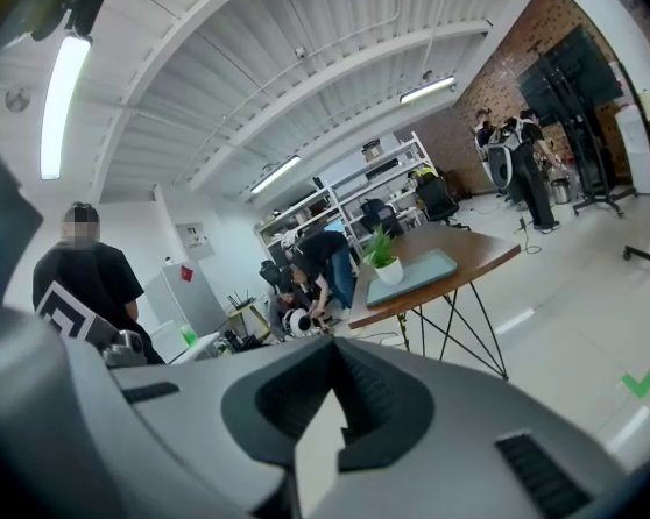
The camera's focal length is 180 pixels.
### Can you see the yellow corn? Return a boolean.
false

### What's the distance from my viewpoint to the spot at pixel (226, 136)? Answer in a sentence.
The spot at pixel (226, 136) lies at roughly 1.93 m from the camera.

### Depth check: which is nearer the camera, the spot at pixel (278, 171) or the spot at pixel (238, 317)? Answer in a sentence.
In the comparison between the spot at pixel (278, 171) and the spot at pixel (238, 317), the closer to the camera is the spot at pixel (238, 317).

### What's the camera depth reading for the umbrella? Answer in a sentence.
I can't spot any umbrella.

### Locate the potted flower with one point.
(383, 256)

